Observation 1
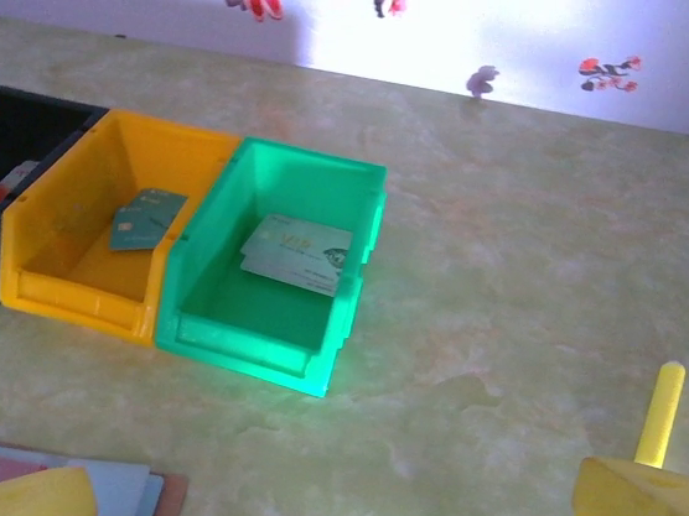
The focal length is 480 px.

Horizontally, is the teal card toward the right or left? Left.
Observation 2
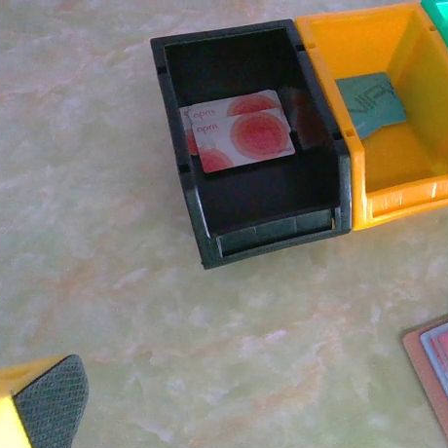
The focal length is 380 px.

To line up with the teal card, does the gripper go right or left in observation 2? Right.
